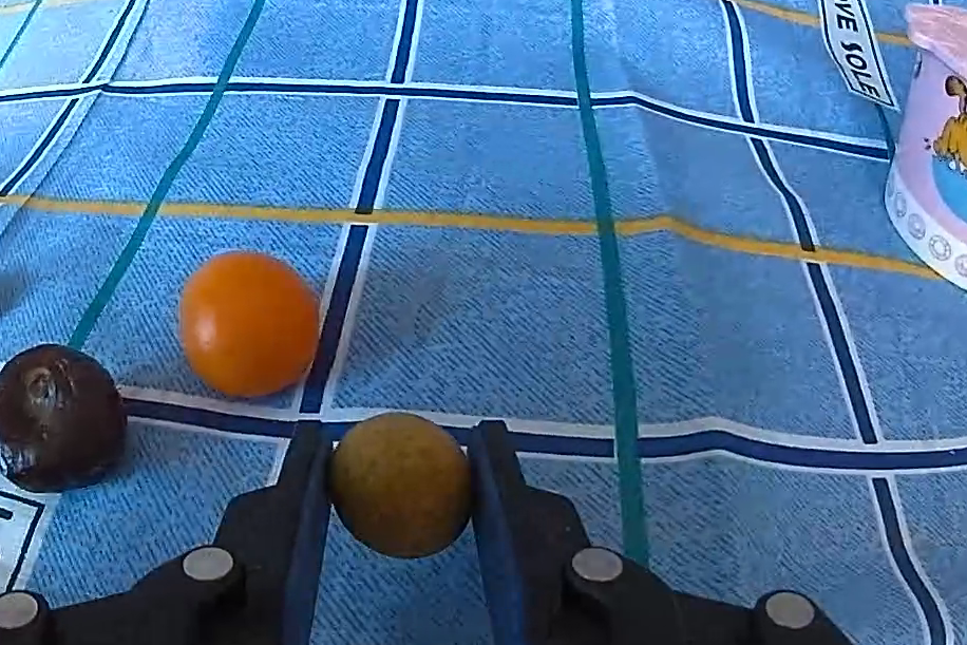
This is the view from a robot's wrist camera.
1. Jaw opening for the small orange near 248,309?
A) 2.5 centimeters B) 3.6 centimeters
B)
2. Please tell me whether the small orange near 248,309 or the small tan round fruit near 395,471 is farther from the camera.
A) the small tan round fruit B) the small orange
B)
3. Estimate the distance from the camera to the dark fruit near 55,404.
A) 20.6 centimeters B) 13.8 centimeters
B)
